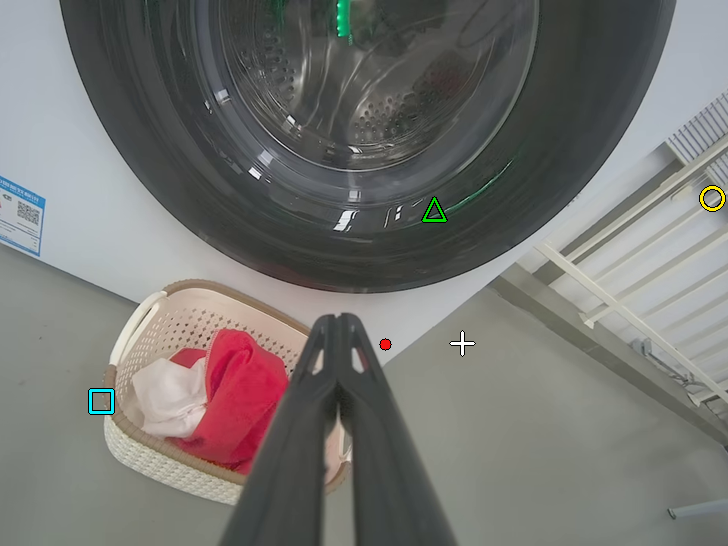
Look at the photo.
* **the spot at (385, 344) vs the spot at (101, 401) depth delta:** 0.127 m
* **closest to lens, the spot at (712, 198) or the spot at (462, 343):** the spot at (462, 343)
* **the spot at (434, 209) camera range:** 0.424 m
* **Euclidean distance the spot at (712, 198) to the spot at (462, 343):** 1.087 m
